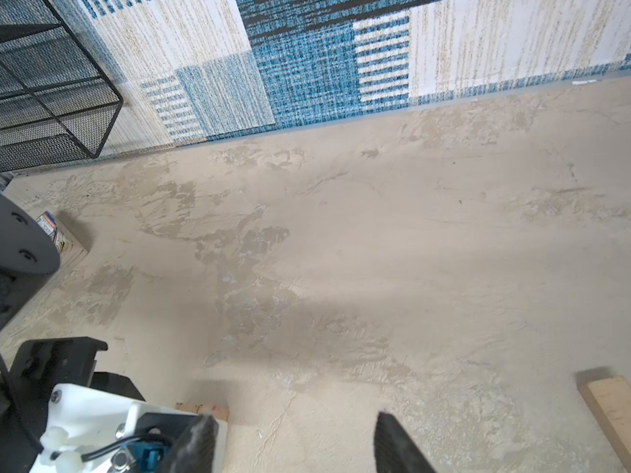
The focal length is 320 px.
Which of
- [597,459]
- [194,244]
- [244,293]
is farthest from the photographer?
[194,244]

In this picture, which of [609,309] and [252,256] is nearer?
[609,309]

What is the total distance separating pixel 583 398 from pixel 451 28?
40.1 centimetres

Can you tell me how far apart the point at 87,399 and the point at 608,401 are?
1.075 ft

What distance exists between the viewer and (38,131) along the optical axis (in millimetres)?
576

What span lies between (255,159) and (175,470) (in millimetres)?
455

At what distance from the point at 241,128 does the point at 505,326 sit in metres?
0.47

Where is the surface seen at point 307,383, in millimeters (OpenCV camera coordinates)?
(-8, 127, 293)

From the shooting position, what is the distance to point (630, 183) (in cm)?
34.0

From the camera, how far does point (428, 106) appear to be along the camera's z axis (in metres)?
0.47

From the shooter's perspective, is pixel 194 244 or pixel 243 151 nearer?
pixel 194 244

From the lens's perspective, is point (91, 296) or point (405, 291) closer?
point (405, 291)

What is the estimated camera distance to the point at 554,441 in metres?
0.24

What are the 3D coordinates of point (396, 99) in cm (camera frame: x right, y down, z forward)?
(11.8, -19.0, 50.6)

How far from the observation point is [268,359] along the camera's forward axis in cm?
31.3

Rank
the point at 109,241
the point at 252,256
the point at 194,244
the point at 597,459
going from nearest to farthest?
the point at 597,459, the point at 252,256, the point at 194,244, the point at 109,241

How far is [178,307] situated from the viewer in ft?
1.22

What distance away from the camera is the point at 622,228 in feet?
1.04

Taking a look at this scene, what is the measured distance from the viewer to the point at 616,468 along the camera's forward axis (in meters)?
0.22

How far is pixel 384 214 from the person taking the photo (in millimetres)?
382

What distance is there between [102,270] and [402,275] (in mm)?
397

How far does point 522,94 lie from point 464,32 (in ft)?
0.34

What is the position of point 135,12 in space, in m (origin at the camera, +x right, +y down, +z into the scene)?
(-0.245, -0.282, 0.437)
